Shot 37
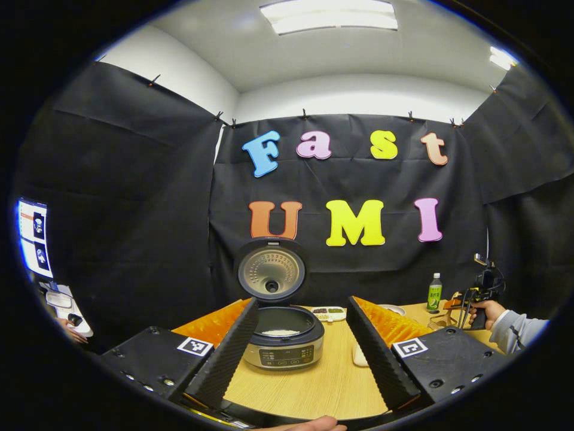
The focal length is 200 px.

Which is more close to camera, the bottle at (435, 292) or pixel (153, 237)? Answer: It's the bottle at (435, 292).
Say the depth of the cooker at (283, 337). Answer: It's about 34.3 centimeters away.
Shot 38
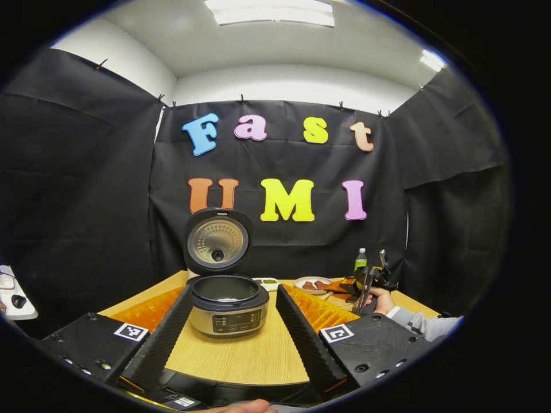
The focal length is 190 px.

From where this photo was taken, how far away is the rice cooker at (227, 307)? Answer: Around 35.9 centimeters.
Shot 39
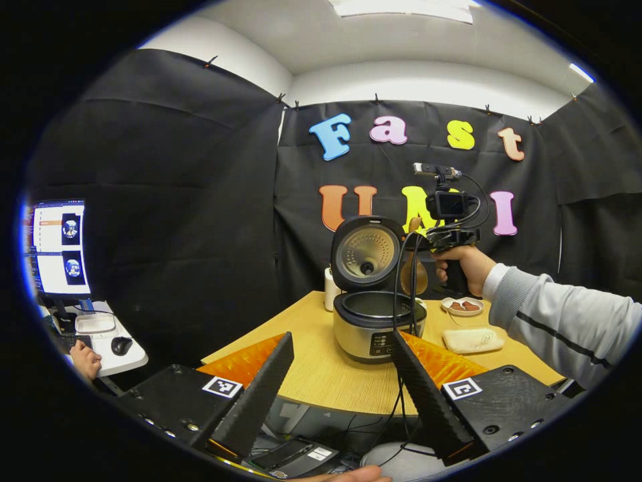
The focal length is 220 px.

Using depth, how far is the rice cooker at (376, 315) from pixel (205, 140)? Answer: 104.6 centimeters or so.
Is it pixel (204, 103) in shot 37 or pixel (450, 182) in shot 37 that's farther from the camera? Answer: Pixel (204, 103) in shot 37 is deeper.
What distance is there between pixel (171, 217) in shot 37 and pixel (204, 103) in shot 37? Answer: My estimate is 142.8 centimeters.
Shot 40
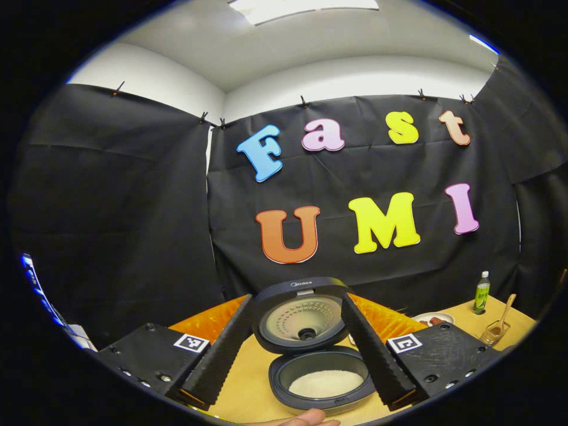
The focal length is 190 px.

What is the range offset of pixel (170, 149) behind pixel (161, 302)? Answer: Depth difference is 18.3 centimeters.
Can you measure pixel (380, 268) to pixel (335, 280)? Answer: About 65.4 centimeters.
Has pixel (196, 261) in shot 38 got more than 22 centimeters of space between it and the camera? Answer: Yes
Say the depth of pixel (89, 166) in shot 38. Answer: It's roughly 52.7 centimeters from the lens.
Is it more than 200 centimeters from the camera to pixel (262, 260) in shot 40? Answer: No
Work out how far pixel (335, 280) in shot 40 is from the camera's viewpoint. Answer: About 31.0 centimeters from the camera.
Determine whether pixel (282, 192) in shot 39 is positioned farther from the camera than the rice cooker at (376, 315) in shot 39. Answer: Yes
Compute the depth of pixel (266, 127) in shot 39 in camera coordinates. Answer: It's roughly 108.8 centimeters from the lens.
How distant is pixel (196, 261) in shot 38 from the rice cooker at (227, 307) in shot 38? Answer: Approximately 22.3 centimeters.
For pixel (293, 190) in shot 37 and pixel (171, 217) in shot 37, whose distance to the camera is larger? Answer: Looks like pixel (293, 190) in shot 37.
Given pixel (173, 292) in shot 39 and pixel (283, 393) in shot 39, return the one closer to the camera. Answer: pixel (283, 393) in shot 39
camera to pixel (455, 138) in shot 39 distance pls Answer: 98.4 centimeters, roughly.
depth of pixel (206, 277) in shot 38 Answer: Looks like 51.3 centimeters.
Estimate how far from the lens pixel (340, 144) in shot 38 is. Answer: I'd say 123.7 centimeters.
